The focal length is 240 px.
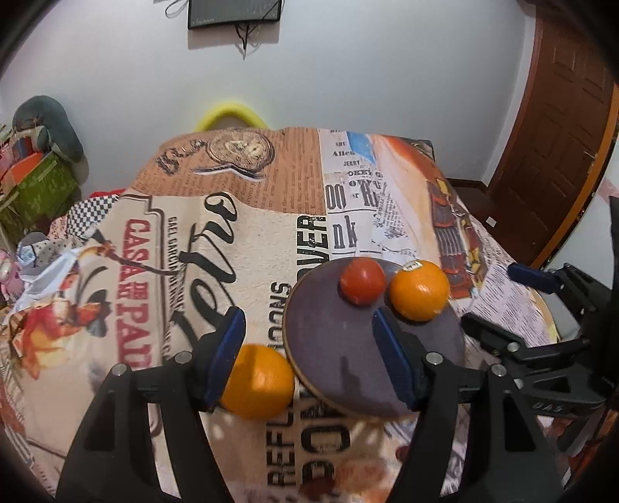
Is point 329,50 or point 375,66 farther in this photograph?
point 375,66

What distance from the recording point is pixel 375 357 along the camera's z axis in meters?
0.204

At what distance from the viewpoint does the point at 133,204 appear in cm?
27.1

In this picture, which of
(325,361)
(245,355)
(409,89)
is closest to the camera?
(245,355)

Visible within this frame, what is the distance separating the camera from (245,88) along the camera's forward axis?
2.968 feet

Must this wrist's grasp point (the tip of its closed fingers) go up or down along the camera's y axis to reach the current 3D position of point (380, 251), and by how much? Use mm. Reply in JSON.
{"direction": "up", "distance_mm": 32}

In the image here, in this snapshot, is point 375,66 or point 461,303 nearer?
point 461,303

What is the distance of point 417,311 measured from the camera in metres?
0.217

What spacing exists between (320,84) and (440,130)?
0.892 meters

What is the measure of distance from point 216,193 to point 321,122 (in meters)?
1.037

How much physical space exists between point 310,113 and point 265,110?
232mm

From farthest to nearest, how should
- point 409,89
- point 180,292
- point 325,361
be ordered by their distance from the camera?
point 409,89 > point 180,292 > point 325,361

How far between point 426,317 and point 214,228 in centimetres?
25.8

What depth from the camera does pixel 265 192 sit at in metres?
0.355

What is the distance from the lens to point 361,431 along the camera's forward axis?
156 millimetres

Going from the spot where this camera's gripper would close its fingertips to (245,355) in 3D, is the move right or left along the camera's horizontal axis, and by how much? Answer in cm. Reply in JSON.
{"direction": "left", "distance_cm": 4.8}

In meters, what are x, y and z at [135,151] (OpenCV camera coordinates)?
(-0.920, -0.518, 0.926)

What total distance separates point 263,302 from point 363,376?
125mm

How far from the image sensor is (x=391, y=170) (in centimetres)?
41.5

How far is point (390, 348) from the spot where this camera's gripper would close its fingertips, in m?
0.054

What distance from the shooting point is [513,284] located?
0.277 metres

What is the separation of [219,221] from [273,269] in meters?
0.089

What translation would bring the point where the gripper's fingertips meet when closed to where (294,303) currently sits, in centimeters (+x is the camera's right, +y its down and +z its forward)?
(-1.5, 1.7, 9.2)

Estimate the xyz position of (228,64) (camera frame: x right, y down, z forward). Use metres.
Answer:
(-0.373, -0.841, 0.792)

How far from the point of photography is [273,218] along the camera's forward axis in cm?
33.0

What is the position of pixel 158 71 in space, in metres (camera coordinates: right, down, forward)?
(-0.700, -0.818, 0.691)

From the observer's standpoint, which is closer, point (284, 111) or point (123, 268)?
point (123, 268)
